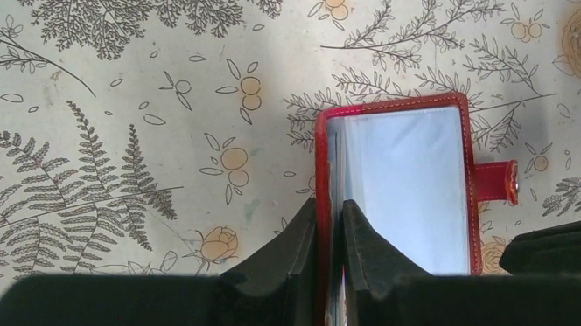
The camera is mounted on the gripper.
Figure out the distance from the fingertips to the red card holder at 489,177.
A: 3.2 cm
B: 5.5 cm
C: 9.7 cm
C: 9.7 cm
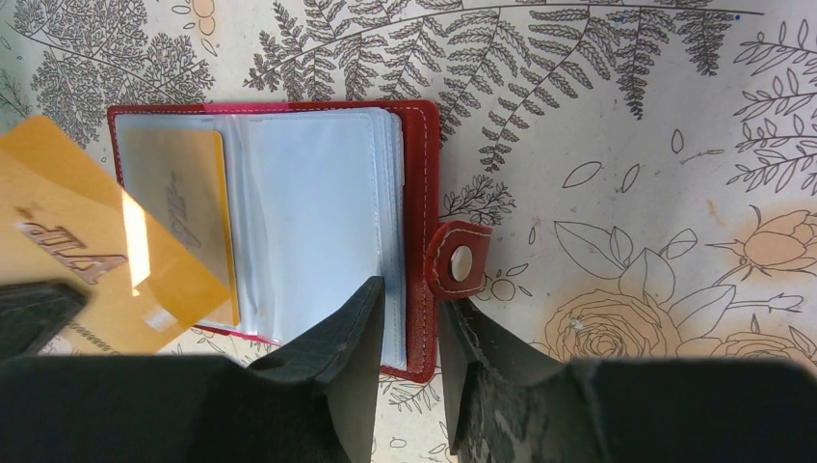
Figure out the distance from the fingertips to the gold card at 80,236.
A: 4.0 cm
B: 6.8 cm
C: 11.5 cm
C: 11.5 cm
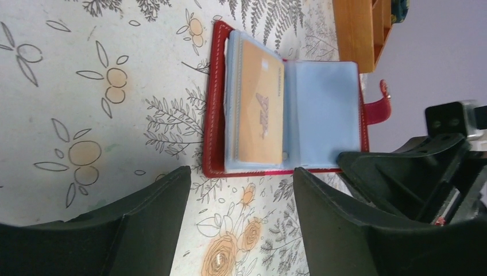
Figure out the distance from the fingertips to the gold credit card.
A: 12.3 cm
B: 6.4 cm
B: 6.4 cm
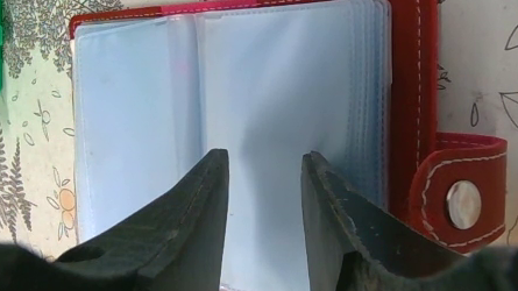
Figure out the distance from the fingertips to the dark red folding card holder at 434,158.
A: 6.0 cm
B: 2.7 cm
A: 6.0 cm
